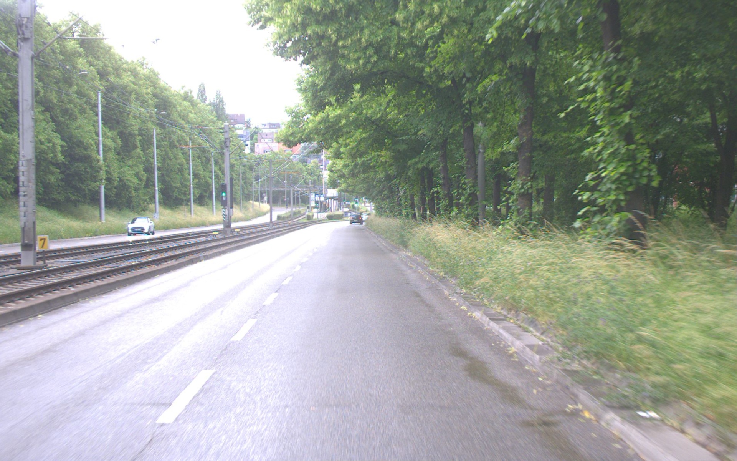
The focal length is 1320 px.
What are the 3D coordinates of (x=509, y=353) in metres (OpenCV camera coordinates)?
(1.59, 1.40, 14.58)

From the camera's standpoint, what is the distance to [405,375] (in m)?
12.3

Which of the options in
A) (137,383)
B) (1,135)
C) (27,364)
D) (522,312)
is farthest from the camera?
(1,135)

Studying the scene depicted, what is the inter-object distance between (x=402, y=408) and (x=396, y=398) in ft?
2.06

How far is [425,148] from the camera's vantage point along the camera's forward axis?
52.9 metres

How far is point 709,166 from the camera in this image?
1812 inches

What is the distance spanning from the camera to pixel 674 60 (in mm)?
24294

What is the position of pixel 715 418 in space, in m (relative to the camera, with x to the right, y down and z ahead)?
(2.17, 1.19, 8.16)

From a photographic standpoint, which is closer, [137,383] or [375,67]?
[137,383]

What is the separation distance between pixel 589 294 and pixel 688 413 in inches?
142

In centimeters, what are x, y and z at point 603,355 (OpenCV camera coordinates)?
(201, 109, 1111)

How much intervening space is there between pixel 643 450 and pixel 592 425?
4.05ft

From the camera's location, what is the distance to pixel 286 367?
42.3 ft

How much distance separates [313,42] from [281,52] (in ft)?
2.67

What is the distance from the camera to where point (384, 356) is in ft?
45.6

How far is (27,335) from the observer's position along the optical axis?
15.9 meters

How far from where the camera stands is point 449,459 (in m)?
8.07

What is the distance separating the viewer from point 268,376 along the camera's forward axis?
477 inches

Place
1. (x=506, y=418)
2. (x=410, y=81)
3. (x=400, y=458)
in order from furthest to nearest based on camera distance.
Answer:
(x=410, y=81) > (x=506, y=418) > (x=400, y=458)

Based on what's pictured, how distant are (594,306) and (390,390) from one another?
6.13ft

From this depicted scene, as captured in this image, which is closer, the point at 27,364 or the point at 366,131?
the point at 27,364

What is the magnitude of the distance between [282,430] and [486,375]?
3718mm

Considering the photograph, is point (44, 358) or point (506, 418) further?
point (44, 358)
